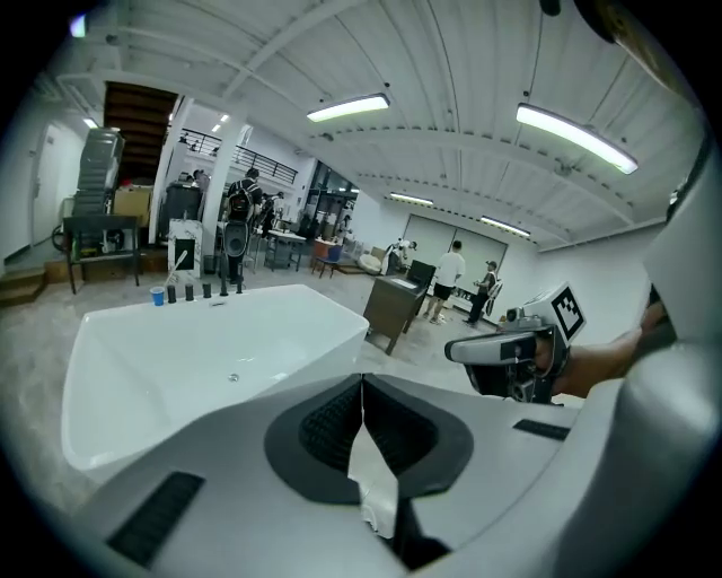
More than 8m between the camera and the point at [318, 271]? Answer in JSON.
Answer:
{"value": false}
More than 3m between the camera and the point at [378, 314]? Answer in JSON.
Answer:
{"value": false}
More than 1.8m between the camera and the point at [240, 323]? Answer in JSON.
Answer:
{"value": false}
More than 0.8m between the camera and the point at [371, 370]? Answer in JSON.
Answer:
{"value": true}
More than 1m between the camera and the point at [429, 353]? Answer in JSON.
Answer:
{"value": true}
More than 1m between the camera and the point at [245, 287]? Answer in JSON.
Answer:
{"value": true}
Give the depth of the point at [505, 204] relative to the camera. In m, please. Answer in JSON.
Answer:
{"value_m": 2.77}
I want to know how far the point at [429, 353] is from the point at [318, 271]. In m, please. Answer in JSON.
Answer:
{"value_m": 3.18}
